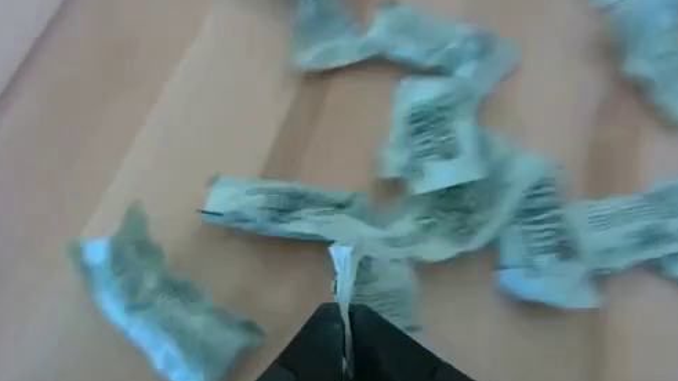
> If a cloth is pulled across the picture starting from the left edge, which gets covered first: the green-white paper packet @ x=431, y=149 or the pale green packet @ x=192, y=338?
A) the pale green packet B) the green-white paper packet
A)
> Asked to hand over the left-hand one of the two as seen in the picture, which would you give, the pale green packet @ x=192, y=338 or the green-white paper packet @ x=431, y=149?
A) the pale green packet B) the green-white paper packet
A)
